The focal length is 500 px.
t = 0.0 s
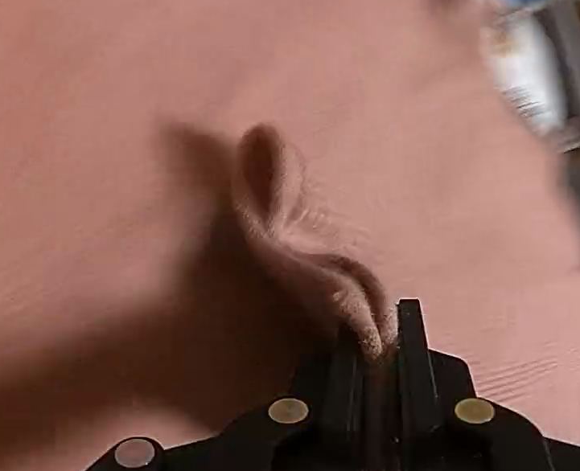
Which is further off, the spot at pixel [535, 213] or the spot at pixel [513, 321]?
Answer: The farther one is the spot at pixel [535, 213].
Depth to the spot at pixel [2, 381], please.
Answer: 9.8 cm from the camera.
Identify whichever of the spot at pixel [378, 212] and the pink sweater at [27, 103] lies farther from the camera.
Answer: The spot at pixel [378, 212] is further away.
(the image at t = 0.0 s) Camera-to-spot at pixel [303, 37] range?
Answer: It's about 18.6 cm away.
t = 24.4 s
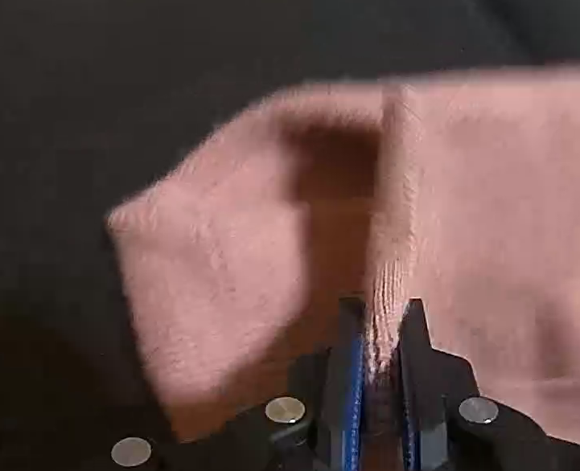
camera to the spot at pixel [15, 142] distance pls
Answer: About 20.6 cm.
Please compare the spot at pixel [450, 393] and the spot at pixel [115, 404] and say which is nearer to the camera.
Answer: The nearer one is the spot at pixel [450, 393].
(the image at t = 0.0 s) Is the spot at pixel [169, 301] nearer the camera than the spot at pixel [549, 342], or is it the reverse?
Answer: That's the spot at pixel [169, 301].
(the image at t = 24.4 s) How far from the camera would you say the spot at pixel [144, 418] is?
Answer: Its depth is about 15.7 cm.
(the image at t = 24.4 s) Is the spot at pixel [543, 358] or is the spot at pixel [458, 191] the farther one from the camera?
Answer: The spot at pixel [458, 191] is farther.
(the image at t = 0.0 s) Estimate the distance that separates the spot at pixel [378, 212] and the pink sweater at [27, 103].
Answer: Looks like 13.6 cm.
